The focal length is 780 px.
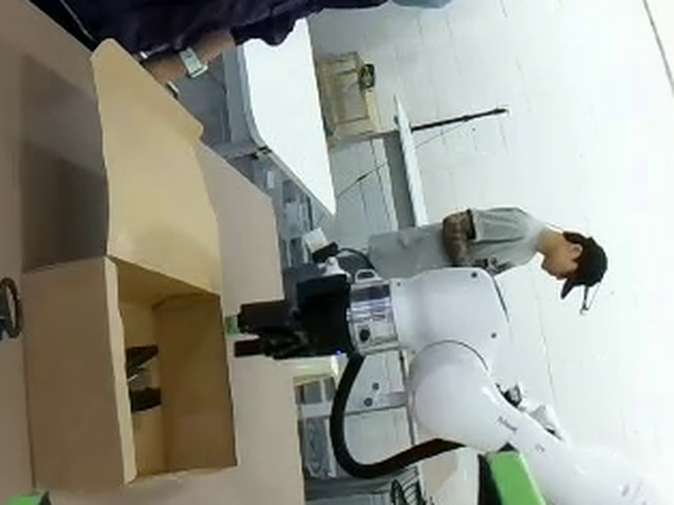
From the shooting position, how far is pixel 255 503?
40.15 inches

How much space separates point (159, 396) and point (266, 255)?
19.69 inches

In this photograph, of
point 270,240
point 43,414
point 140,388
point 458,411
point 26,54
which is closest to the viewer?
point 43,414

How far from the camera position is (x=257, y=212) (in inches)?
48.93

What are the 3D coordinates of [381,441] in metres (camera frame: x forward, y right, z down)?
(3.941, 0.243, 0.979)

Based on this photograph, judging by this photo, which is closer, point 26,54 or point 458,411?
point 26,54

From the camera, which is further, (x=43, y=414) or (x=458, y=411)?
(x=458, y=411)

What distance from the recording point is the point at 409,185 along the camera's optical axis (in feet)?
12.102

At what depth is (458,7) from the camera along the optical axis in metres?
4.777

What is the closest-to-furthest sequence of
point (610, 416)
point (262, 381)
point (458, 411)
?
point (458, 411) < point (262, 381) < point (610, 416)

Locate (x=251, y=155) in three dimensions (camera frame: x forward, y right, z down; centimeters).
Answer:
(149.2, -16.4, -19.0)

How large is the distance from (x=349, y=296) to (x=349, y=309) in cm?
1.6

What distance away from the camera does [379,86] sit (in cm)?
479.5

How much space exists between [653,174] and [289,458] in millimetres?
3699

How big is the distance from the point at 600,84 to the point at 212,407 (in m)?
4.206

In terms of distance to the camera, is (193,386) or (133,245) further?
(193,386)

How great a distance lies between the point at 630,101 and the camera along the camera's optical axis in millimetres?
4364

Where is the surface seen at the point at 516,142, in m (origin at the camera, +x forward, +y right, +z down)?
(4.520, 1.078, -0.655)

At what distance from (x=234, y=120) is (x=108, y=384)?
841 millimetres

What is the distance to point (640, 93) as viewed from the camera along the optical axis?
4.358m

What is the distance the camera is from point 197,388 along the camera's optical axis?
31.36 inches

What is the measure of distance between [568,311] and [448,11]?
6.637ft

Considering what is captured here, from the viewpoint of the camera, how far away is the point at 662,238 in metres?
4.186
